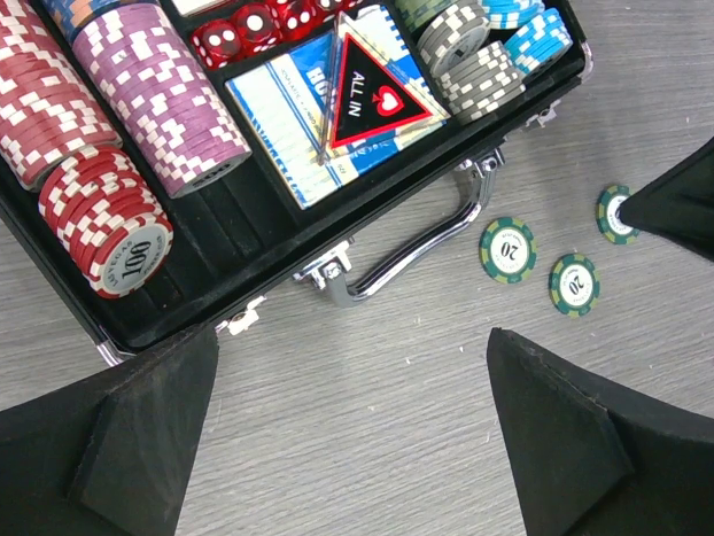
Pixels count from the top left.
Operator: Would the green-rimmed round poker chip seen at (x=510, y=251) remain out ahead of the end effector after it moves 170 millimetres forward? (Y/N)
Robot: N
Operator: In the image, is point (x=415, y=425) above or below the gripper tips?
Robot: Below
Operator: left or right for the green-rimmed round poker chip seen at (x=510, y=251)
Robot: Right
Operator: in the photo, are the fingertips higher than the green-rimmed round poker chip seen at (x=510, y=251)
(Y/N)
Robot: N
